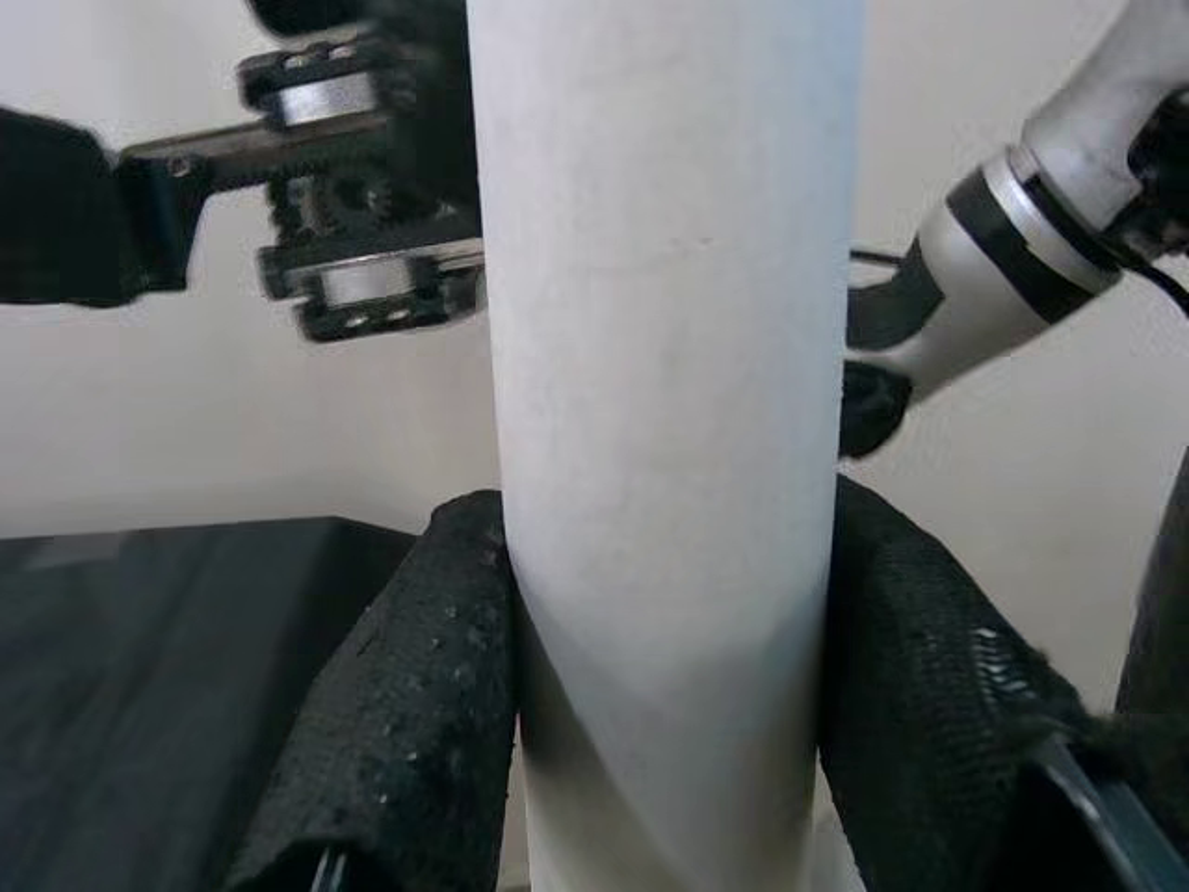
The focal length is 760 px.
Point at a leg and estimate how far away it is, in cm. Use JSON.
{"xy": [660, 411], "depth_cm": 6.3}
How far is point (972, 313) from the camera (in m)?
0.29
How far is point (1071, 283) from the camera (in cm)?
27.2
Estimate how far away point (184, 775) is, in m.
0.38
